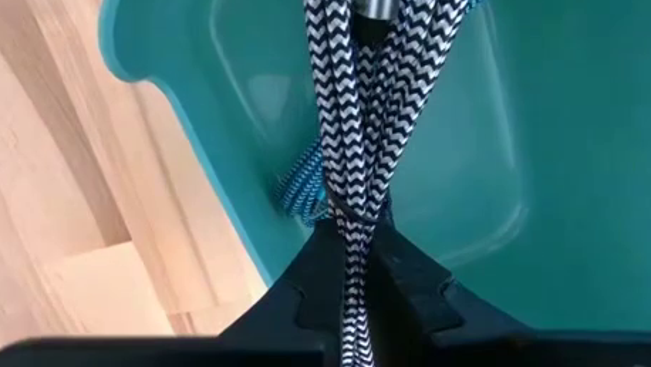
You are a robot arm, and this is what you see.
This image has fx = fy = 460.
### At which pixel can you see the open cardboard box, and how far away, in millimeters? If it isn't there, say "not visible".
not visible

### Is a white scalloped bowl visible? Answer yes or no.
No.

